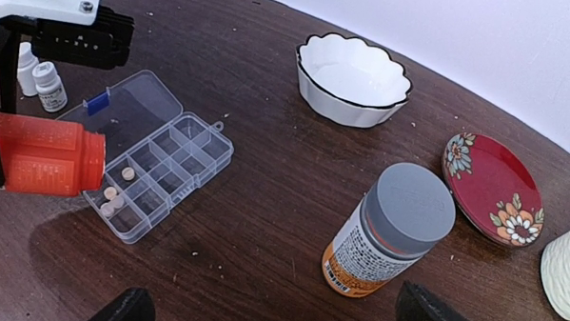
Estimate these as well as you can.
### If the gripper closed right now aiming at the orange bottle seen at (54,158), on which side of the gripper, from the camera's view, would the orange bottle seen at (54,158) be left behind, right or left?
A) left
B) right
A) left

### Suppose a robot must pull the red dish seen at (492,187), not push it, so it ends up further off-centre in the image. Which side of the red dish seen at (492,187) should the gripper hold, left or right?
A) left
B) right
B) right

